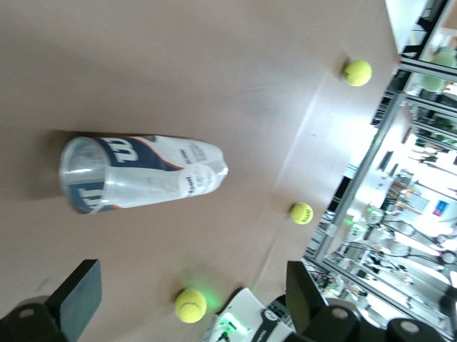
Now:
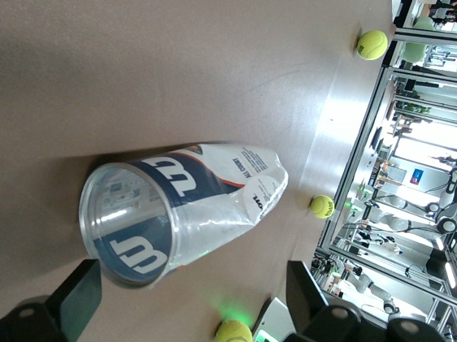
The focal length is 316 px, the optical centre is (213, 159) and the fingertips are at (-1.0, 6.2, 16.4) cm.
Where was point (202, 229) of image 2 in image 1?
[132, 186]
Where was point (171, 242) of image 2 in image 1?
[106, 187]
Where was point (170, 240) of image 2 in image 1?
[106, 186]
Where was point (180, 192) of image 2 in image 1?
[120, 159]
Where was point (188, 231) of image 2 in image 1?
[119, 184]
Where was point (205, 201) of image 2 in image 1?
[140, 169]
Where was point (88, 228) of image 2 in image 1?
[64, 175]
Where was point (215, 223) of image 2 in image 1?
[143, 185]
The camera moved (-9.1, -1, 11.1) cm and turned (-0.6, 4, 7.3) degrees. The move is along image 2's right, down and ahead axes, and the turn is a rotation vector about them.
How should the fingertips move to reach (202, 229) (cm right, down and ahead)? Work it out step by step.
Same point in image 1: (132, 186)
Lens distortion: small
Corrected for the turn = (132, 186) rotated by (0.6, -4, -7.3) degrees = (112, 195)
Parallax in x = 112 - 202 = -90 px
Pixels from centre = 112 - 213 = -101 px
Depth = (focal length × move right - pixels from centre × move ahead) / parallax = (316 × (-9.1) - (-101) × 11.1) / (-90) = (-2875.6 - (-1121.1)) / (-90) = -1754.5 / (-90) = 19.5 cm
Right of the camera = (x - centre x) × depth / focal length = (202 - 213) × 19.5 / 316 = -0.7 cm
Down from the camera = (y - centre y) × depth / focal length = (229 - 159) × 19.5 / 316 = 4.3 cm
Offset = (right, down, depth) - fingertips = (-0.7, 4.3, 19.5) - (-1.0, 6.2, 16.4) = (0.3, -1.9, 3.1) cm
Is that point where the fingertips would close? no
